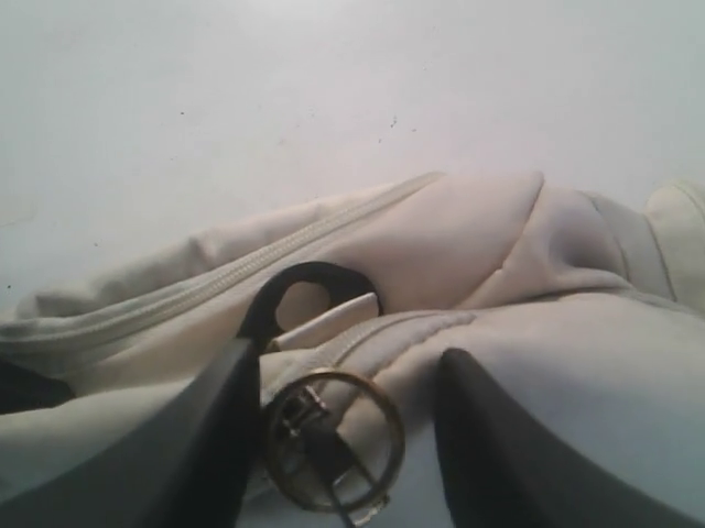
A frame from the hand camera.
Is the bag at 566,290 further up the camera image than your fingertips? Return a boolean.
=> True
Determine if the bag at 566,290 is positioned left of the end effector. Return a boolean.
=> False
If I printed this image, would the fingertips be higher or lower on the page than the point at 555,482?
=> Higher
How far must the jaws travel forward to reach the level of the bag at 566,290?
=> 3.3 centimetres
